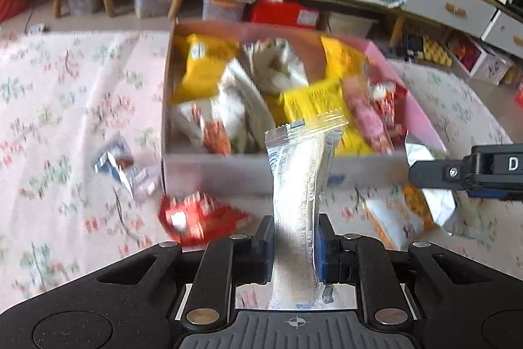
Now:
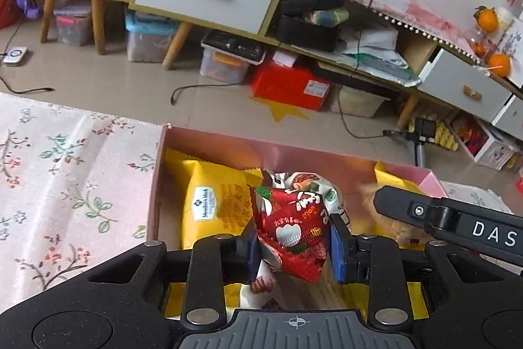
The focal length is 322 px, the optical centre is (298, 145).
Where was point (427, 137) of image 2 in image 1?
[414, 51]
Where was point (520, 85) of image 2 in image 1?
[504, 1]
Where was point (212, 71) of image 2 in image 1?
[213, 15]
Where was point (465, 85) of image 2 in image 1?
[447, 2]
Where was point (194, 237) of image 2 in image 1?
[193, 65]
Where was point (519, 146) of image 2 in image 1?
[514, 61]
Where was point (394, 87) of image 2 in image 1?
[378, 9]
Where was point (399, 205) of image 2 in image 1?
moved
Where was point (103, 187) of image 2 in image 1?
[136, 67]
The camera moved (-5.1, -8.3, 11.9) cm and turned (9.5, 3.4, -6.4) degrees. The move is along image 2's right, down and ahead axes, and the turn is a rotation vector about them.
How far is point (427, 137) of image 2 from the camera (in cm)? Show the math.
Match in image 1: (414, 51)
Lens distortion: too large to triangulate
Depth ≈ 101.7 cm
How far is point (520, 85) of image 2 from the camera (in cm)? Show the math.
Match in image 1: (504, 1)
Lens distortion: too large to triangulate
Depth ≈ 109.6 cm
